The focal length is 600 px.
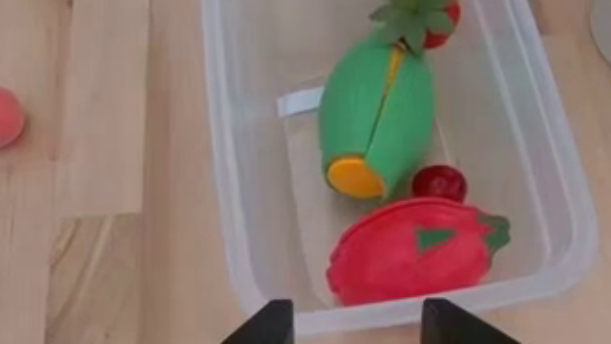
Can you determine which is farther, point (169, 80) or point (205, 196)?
point (169, 80)

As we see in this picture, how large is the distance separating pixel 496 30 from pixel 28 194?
0.780 ft

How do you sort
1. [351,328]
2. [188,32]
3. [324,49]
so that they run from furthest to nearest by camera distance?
1. [188,32]
2. [324,49]
3. [351,328]

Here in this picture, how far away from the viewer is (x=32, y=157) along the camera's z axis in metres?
0.32

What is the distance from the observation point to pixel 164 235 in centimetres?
29.5

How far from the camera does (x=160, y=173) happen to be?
309 millimetres

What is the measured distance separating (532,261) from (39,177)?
0.795 ft

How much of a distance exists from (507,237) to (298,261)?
96 millimetres

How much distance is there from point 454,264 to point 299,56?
0.14 metres

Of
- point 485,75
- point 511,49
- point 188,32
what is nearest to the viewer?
point 511,49

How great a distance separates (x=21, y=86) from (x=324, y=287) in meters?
0.20

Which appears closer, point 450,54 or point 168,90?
point 450,54

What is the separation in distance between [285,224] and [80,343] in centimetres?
11.0

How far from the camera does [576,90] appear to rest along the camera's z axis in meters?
0.31

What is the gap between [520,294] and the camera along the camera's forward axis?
188 mm

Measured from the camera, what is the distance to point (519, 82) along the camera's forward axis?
0.23 m

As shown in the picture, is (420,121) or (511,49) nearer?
(511,49)

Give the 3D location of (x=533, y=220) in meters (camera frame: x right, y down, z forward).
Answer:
(0.085, 0.018, 0.222)

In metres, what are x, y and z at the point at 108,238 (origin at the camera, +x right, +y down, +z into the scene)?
(-0.097, 0.033, 0.297)

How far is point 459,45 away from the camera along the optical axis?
28.5 cm

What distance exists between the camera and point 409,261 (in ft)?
0.76

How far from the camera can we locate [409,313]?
18.9 centimetres

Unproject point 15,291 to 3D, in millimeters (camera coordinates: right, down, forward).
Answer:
(-140, 58, 289)
